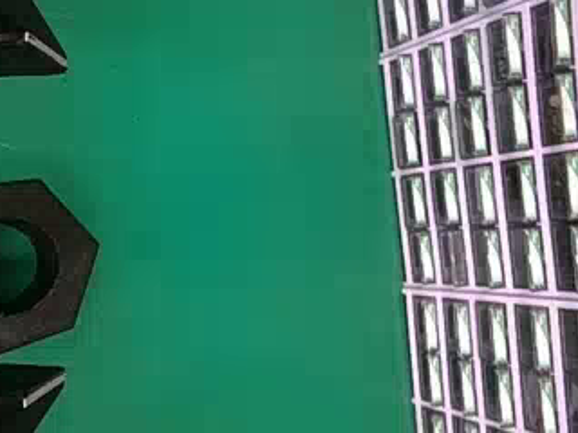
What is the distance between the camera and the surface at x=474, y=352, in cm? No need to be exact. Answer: 51
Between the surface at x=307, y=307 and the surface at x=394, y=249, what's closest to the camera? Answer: surface at x=307, y=307
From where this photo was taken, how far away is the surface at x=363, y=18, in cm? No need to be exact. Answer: 55
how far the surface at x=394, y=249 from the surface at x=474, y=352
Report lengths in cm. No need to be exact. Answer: 16
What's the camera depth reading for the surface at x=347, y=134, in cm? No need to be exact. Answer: 51
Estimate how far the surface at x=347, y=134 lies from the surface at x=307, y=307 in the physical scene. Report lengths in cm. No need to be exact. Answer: 22
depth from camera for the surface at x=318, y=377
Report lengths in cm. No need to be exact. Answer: 46
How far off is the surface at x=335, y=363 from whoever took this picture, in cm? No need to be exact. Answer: 48
